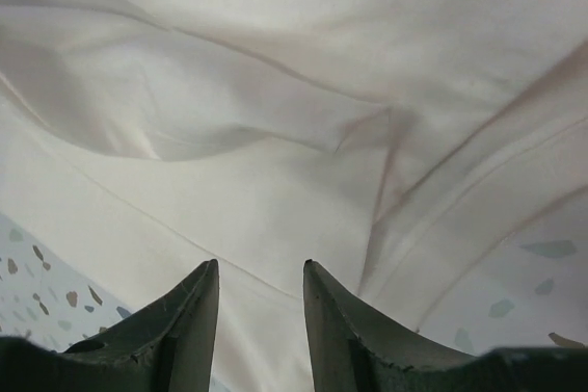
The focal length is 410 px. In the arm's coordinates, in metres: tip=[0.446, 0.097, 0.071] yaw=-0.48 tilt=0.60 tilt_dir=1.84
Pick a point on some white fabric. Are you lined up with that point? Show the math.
White fabric: at (438, 44)
Going straight down, the gripper lands at: (311, 211)
Error right in the image ≈ 0.045 m
Error up in the image ≈ 0.074 m
Image right, in the arm's axes = (cos(yaw), sin(yaw)) = (cos(-0.48), sin(-0.48)) = (0.887, -0.462)
Image up, in the arm's axes = (-sin(yaw), cos(yaw)) = (0.462, 0.887)
Move = error right × image right + error up × image up = 0.045 × (0.887, -0.462) + 0.074 × (0.462, 0.887) = (0.074, 0.045) m
Target = tip + move = (0.446, 0.097) + (0.074, 0.045) = (0.520, 0.142) m
Length of the move = √(0.074² + 0.045²) = 0.087 m
Lined up (within 0.02 m)? 0.087 ≥ 0.02, so no
